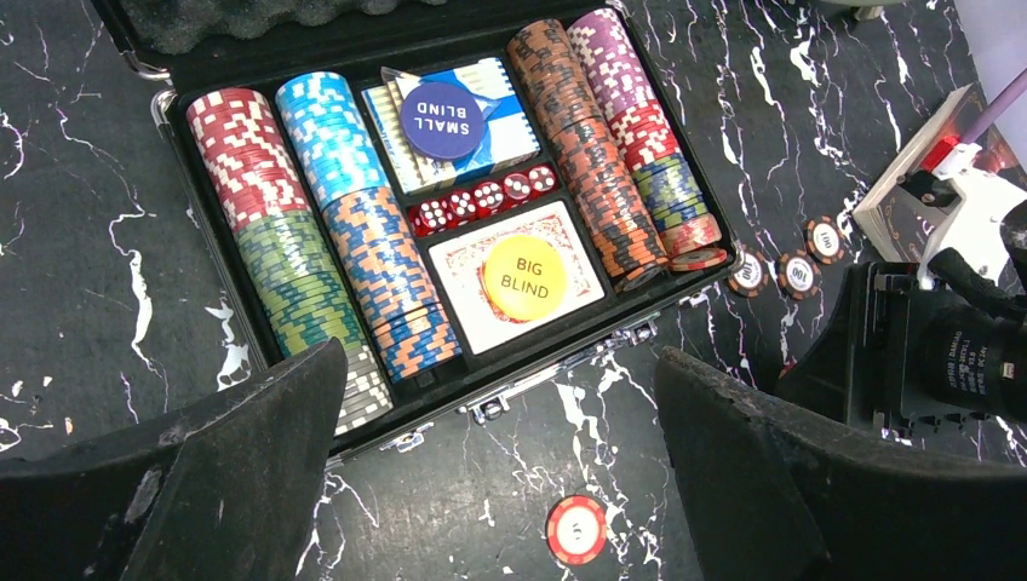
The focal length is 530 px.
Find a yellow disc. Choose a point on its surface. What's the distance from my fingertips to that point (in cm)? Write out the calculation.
Where the fingertips would meet: pixel (495, 358), depth ≈ 14.9 cm
Yellow disc: pixel (526, 272), depth ≈ 29.5 cm
Forward = object depth - fingertip depth = 29.5 - 14.9 = 14.6 cm
Right of the fingertips ≈ 1.5 cm
Down from the fingertips ≈ -3.0 cm
Straight-line distance = √(forward² + right² + down²) = √(14.6² + 1.5² + (-3.0)²) = 15.0 cm
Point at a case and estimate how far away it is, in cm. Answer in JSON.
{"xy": [422, 39], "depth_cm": 30.1}
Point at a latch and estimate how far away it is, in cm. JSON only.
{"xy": [489, 406], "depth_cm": 27.8}
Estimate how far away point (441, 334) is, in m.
0.265
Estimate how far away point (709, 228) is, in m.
0.326
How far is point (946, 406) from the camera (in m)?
0.290
